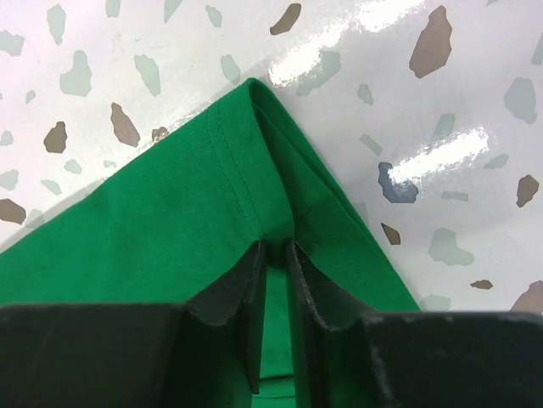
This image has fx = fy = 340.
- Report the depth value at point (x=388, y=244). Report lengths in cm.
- 15.1 cm
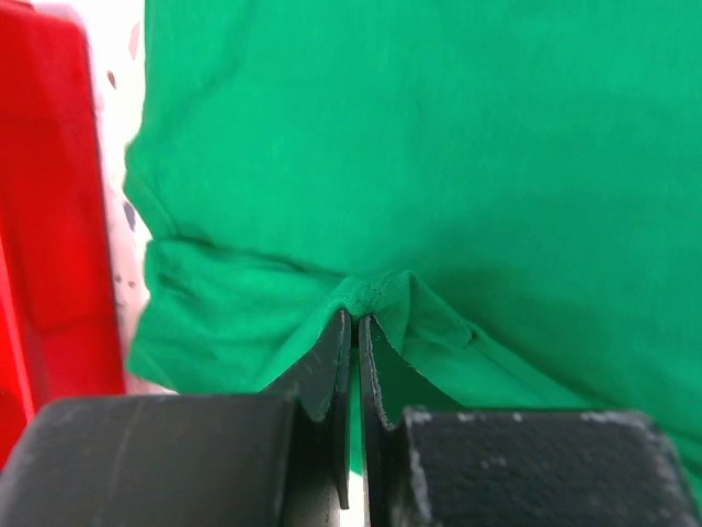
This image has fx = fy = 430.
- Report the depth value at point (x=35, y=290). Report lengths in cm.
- 28.2 cm
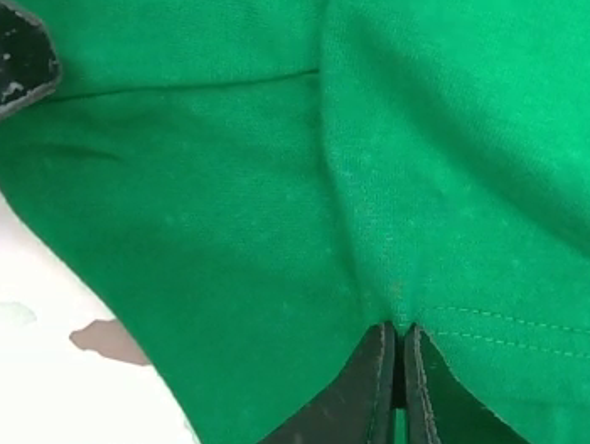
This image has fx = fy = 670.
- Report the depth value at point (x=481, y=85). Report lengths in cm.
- 12.5 cm
